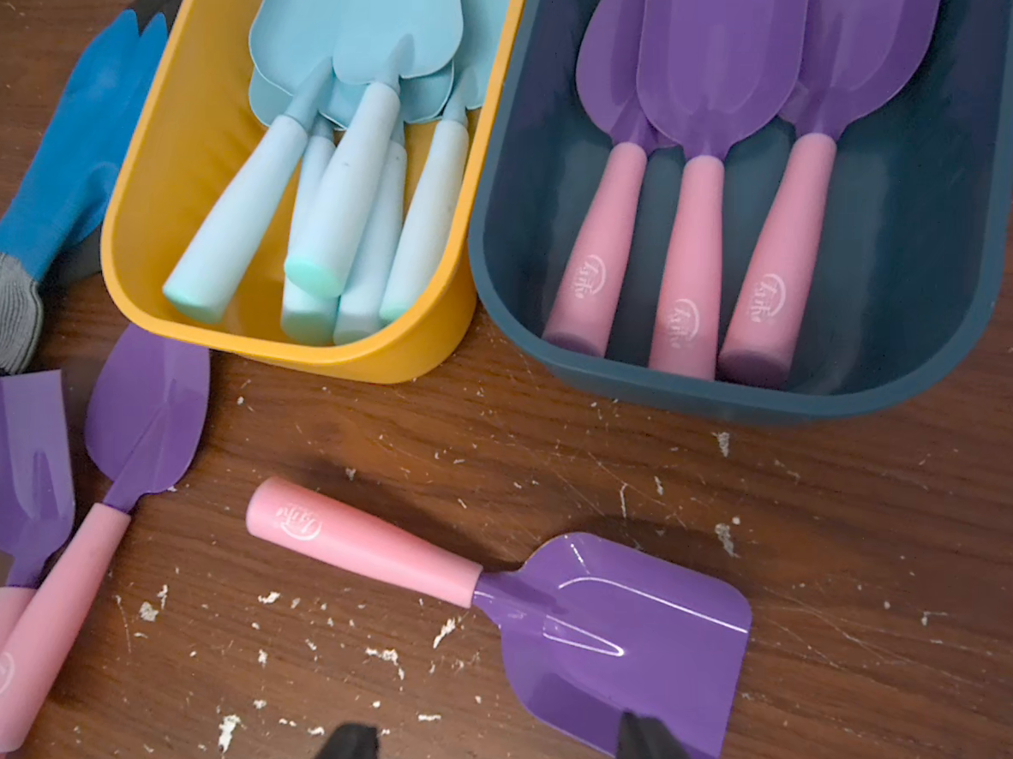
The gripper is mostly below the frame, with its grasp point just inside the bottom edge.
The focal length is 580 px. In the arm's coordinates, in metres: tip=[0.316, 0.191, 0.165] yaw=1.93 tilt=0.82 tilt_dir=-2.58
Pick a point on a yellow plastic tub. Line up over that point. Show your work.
Yellow plastic tub: pixel (196, 137)
Going straight down, the gripper lands at: (557, 690)
Error right in the picture ≈ -0.161 m
Error up in the picture ≈ 0.234 m
Picture right, in the arm's axes = (cos(yaw), sin(yaw)) = (cos(1.93), sin(1.93)) = (-0.352, 0.936)
Picture up, in the arm's axes = (-sin(yaw), cos(yaw)) = (-0.936, -0.352)
Move = error right * picture right + error up * picture up = -0.161 * (-0.352, 0.936) + 0.234 * (-0.936, -0.352) = (-0.162, -0.233) m
New position = tip + move = (0.316, 0.191) + (-0.162, -0.233) = (0.154, -0.042) m
Distance to move = sqrt((-0.162)^2 + (-0.233)^2) = 0.284 m
Lined up before the move (within 0.02 m)? 0.284 >= 0.02, so no
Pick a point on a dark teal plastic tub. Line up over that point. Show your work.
Dark teal plastic tub: pixel (905, 290)
Going straight down, the gripper lands at: (557, 690)
Error right in the picture ≈ 0.140 m
Error up in the picture ≈ 0.137 m
Picture right, in the arm's axes = (cos(yaw), sin(yaw)) = (cos(1.93), sin(1.93)) = (-0.352, 0.936)
Picture up, in the arm's axes = (-sin(yaw), cos(yaw)) = (-0.936, -0.352)
Move = error right * picture right + error up * picture up = 0.140 * (-0.352, 0.936) + 0.137 * (-0.936, -0.352) = (-0.178, 0.083) m
New position = tip + move = (0.316, 0.191) + (-0.178, 0.083) = (0.138, 0.274) m
Distance to move = sqrt((-0.178)^2 + 0.083^2) = 0.196 m
Lined up before the move (within 0.02 m)? 0.196 >= 0.02, so no
